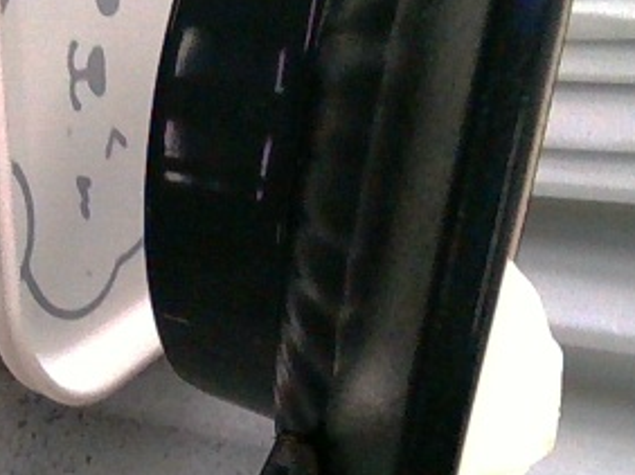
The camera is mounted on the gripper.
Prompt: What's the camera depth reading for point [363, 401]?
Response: 7.4 centimetres

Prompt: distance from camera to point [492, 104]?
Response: 6.2 centimetres

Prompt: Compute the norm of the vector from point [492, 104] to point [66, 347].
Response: 14.8 centimetres

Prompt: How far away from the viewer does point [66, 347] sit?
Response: 19.0 centimetres

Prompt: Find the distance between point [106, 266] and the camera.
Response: 20.1 centimetres

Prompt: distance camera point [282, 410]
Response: 9.8 centimetres

